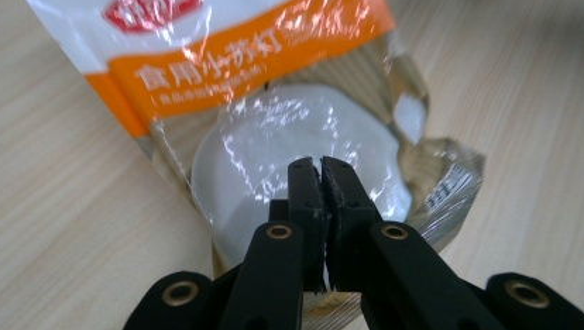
### the depth at point (4, 174) in metres? Return JSON.
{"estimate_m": 0.146}

### What's the z-distance of point (398, 174) from the camera in metres? Return JSON.
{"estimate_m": 0.133}

### How far is point (311, 155) from where the picture was taken in metres? Return JSON.
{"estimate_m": 0.128}

### Find the distance between point (478, 308) and the camera. Use metres. Return JSON.
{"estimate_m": 0.049}

### Depth reading at point (89, 288) in metres? Return JSON.
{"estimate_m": 0.129}

### Give me the direct distance from point (282, 69) to point (89, 288). Use metres. Return JSON.
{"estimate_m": 0.131}

### Tell me the distance from the viewpoint to point (481, 171). Use metres. Return JSON.
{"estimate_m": 0.150}

### For this image, determine the depth of point (282, 69). Use metres. Return JSON.
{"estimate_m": 0.151}

